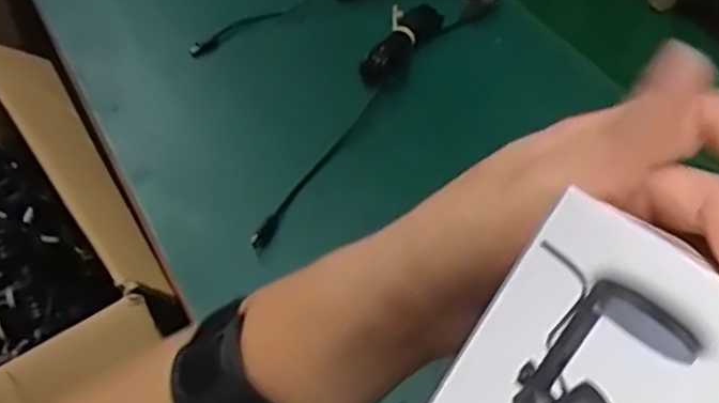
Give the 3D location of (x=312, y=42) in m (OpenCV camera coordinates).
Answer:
(-0.039, -0.134, 0.652)

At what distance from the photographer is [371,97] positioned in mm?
575

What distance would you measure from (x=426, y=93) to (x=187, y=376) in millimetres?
355

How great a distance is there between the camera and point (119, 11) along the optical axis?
0.974m

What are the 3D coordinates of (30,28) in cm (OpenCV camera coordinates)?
(-34.8, -18.3, 83.0)

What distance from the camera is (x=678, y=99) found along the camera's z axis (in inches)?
8.05

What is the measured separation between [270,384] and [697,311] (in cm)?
15.3

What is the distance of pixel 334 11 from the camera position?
2.150ft

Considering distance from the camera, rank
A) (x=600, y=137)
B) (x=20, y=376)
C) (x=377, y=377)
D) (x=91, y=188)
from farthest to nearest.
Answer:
(x=91, y=188)
(x=20, y=376)
(x=377, y=377)
(x=600, y=137)

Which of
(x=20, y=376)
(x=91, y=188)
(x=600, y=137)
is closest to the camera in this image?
(x=600, y=137)

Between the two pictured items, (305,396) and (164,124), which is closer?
(305,396)

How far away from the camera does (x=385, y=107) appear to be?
57.1 centimetres

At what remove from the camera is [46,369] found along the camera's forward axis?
0.444 meters

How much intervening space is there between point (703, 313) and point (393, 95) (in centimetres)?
42.3

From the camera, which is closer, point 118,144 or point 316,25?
point 118,144

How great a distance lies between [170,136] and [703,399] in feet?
1.614

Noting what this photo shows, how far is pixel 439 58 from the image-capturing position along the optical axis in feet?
1.960

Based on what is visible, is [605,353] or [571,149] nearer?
[605,353]

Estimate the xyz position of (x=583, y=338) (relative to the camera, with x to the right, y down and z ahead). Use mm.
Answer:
(55, 34, 186)

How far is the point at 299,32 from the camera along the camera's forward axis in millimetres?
653

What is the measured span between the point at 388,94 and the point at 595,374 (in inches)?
16.31

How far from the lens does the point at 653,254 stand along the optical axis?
17.7cm
